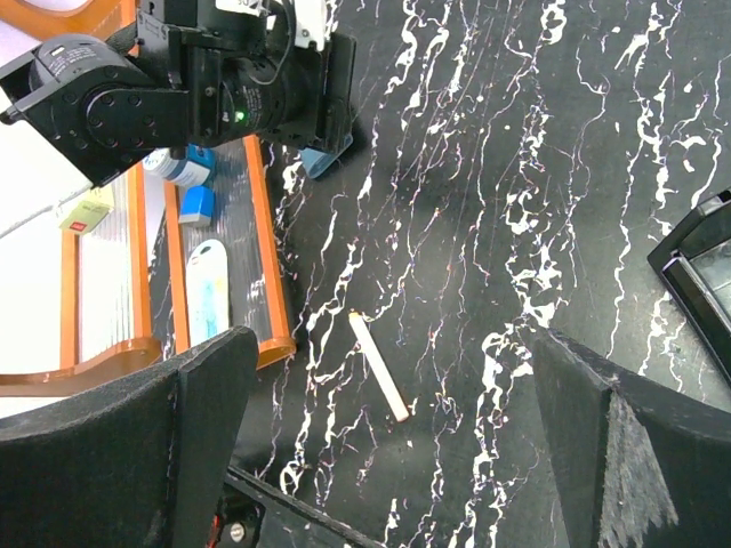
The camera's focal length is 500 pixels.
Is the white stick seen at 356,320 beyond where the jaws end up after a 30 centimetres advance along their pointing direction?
no
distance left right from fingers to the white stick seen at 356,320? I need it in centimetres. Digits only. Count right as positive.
-5
